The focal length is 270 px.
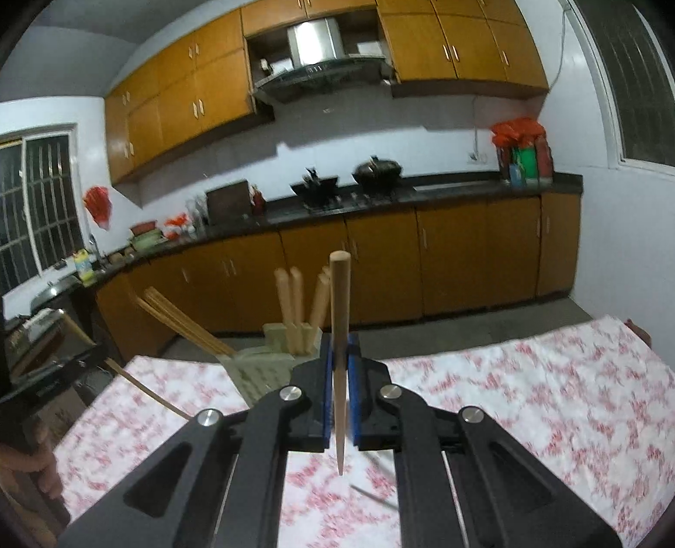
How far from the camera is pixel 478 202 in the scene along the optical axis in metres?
1.267

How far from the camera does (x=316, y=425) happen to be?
2.62 inches

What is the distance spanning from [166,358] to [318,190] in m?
1.654

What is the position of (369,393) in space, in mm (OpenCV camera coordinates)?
(10, 38, 80)

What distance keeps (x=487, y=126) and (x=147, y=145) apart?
8.774 feet

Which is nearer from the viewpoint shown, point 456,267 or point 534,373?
point 534,373

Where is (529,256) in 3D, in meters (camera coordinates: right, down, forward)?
(1.172, -0.113, 1.318)

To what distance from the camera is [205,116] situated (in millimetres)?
1438

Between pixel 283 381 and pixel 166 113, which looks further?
pixel 166 113

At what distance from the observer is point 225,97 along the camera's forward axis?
1.373 metres

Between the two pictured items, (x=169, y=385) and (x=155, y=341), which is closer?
(x=169, y=385)

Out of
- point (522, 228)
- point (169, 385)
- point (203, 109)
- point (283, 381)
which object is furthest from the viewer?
point (203, 109)

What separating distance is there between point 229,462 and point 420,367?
0.416 meters

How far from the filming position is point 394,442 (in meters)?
0.063

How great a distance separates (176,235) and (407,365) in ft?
7.401

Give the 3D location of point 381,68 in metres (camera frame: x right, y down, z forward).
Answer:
(0.273, -1.281, 1.278)

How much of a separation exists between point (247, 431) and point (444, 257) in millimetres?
1493

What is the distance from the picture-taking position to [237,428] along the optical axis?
0.066m

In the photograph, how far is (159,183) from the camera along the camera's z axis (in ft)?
6.719

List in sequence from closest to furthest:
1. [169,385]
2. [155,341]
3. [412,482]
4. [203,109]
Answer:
[412,482]
[169,385]
[203,109]
[155,341]

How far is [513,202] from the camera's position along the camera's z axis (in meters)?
1.225

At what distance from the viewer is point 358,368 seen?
0.301 ft

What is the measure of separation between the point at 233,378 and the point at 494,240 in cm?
148.3
